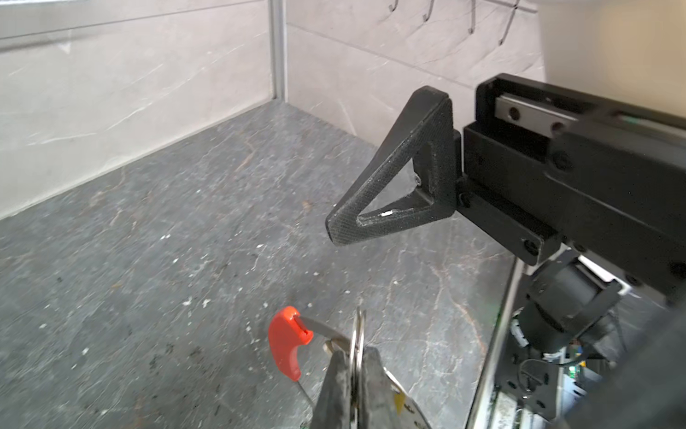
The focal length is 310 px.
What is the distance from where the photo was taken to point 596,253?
11.4 centimetres

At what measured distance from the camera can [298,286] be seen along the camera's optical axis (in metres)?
0.47

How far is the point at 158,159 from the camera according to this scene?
0.65 metres

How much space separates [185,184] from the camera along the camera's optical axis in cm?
60.5

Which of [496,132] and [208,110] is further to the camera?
[208,110]

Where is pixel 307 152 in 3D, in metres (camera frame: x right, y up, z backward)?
(-0.081, 0.136, -0.714)

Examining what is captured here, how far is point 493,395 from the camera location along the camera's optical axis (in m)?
0.40

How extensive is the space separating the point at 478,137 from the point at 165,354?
0.42 m

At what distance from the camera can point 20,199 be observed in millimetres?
537

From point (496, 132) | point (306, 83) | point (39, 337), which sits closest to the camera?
point (496, 132)

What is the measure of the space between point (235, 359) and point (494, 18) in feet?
2.16

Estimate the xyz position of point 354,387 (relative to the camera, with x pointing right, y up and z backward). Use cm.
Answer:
(0.3, -4.4, -8.7)

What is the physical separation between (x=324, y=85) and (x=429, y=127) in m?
0.77

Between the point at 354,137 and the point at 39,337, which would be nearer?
the point at 39,337

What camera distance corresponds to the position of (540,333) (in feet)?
1.32

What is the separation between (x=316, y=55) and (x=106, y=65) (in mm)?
452

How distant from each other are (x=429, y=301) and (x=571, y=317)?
0.593 feet

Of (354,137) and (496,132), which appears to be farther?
(354,137)

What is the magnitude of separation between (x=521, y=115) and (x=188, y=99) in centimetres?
74.8

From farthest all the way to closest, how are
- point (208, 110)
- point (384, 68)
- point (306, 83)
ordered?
1. point (306, 83)
2. point (208, 110)
3. point (384, 68)

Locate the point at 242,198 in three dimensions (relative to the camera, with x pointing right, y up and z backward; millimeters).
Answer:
(-188, 30, -590)

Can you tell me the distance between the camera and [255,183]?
24.56 inches

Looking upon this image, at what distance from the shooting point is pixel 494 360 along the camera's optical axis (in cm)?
42.4
